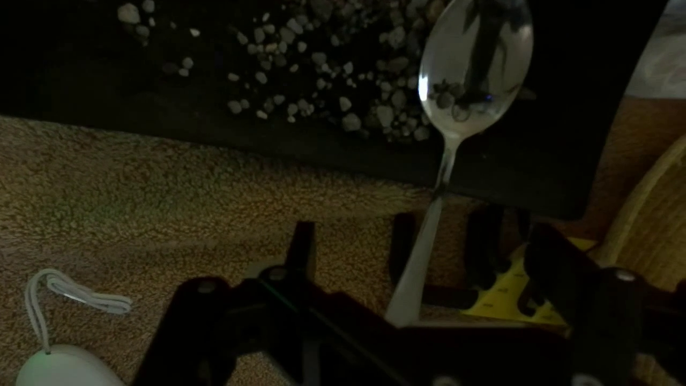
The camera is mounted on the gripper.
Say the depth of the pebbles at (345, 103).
Estimated at 0.185 meters.
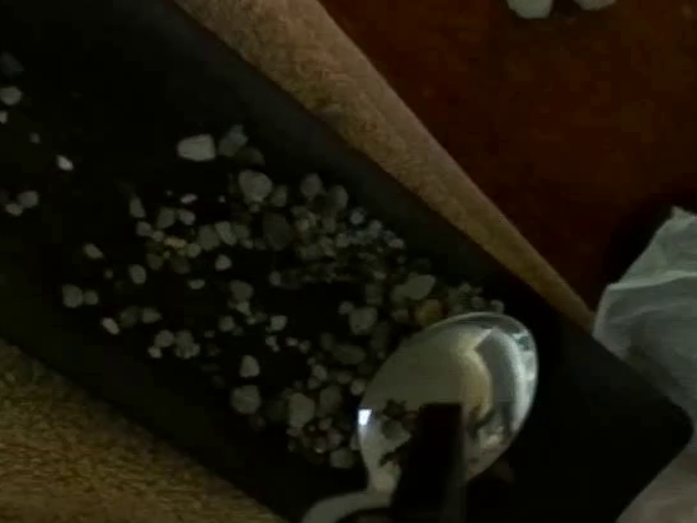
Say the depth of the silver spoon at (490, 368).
Estimated at 0.266 meters.
